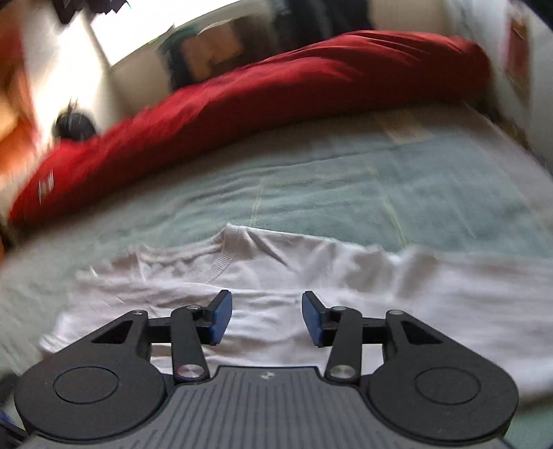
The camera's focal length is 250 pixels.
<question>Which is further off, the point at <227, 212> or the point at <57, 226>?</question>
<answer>point at <57, 226></answer>
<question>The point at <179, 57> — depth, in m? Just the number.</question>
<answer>1.304</answer>
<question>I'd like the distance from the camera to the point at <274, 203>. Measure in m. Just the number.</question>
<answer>0.317</answer>
